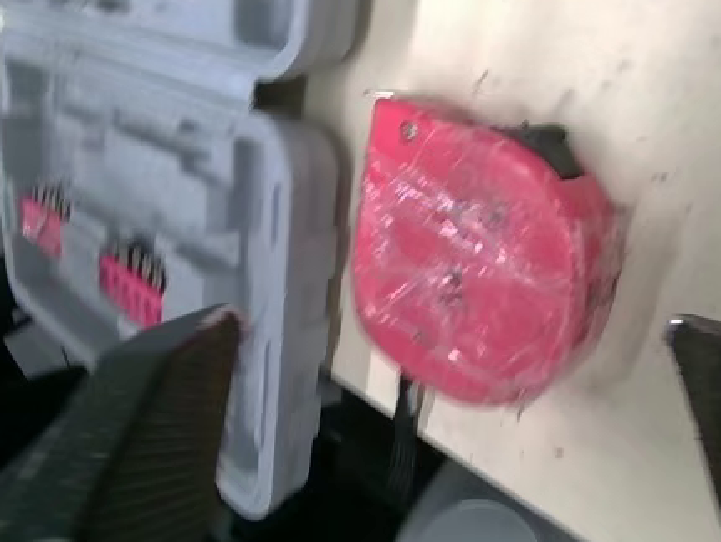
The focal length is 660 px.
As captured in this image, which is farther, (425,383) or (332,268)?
(332,268)

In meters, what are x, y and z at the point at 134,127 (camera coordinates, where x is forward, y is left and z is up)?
(0.207, 0.069, 0.044)

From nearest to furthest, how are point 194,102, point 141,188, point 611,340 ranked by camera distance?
point 611,340, point 194,102, point 141,188

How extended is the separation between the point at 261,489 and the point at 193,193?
88mm

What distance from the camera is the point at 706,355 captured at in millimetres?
87

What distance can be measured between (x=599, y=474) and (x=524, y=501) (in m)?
0.022

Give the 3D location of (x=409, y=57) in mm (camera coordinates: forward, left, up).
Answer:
(148, -11, 48)

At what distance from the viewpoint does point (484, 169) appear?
0.122 metres

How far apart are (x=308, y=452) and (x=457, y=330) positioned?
8.1 centimetres

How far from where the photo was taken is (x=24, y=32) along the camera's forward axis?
0.822ft

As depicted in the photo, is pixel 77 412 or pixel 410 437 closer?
pixel 77 412

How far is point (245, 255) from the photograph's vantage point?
0.196 m

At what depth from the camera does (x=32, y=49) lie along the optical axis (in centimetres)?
24.5

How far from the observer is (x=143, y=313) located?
228 millimetres

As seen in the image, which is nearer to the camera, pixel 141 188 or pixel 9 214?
pixel 141 188

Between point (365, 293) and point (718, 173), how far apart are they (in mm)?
77

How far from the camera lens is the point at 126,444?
0.062m

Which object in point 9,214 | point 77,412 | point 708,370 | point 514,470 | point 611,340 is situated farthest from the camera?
point 9,214

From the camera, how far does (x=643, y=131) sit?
11.4 cm

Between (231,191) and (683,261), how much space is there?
122 mm

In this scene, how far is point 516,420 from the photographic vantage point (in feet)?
0.486

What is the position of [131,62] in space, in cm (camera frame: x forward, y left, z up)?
(19.7, 6.7, 6.1)

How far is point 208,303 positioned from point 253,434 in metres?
0.042
